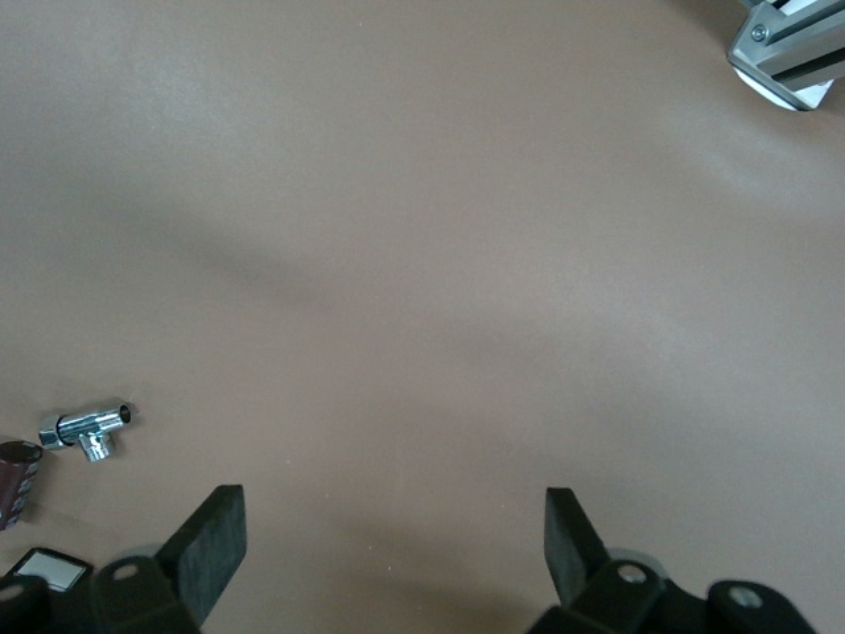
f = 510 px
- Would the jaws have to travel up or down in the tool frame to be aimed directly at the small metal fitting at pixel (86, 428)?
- Down
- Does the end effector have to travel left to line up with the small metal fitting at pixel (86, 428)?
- Yep
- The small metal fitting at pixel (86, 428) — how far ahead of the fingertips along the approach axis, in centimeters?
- 21.0 centimeters
